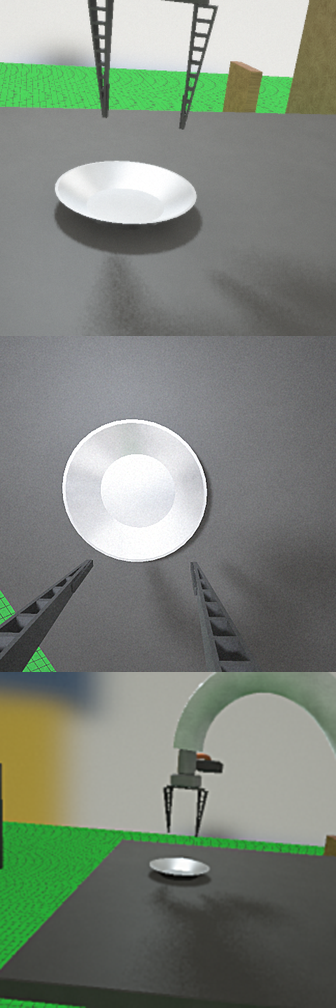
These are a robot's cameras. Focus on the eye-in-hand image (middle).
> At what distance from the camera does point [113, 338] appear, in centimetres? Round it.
approx. 23 centimetres
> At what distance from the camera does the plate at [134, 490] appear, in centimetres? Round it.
approx. 26 centimetres
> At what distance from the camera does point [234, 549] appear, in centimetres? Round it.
approx. 28 centimetres
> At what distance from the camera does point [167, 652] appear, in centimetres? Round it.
approx. 31 centimetres
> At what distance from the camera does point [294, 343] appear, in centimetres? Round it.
approx. 23 centimetres
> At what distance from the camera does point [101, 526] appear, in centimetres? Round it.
approx. 26 centimetres
